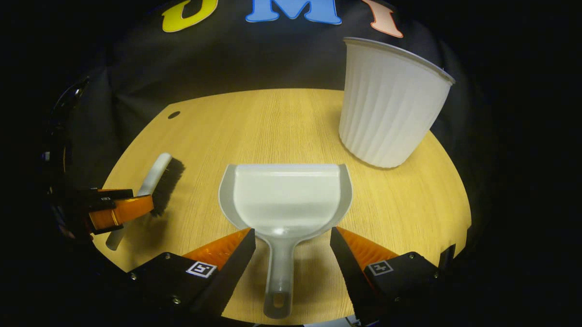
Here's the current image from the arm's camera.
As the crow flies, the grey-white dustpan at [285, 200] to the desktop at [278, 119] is 0.231m.
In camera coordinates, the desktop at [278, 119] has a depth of 0.368m.
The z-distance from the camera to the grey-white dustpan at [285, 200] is 0.236m.
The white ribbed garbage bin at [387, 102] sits 0.167m from the camera.
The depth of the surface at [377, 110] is 0.188m.
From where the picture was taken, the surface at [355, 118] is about 0.233m away.
